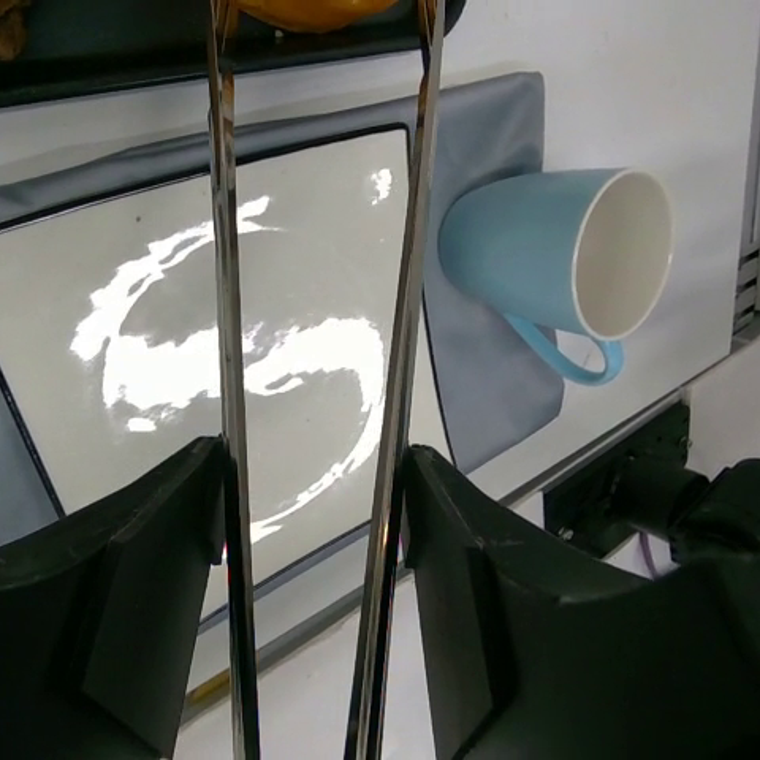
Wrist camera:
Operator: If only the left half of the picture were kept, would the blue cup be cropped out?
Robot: yes
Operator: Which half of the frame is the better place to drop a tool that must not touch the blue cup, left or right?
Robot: left
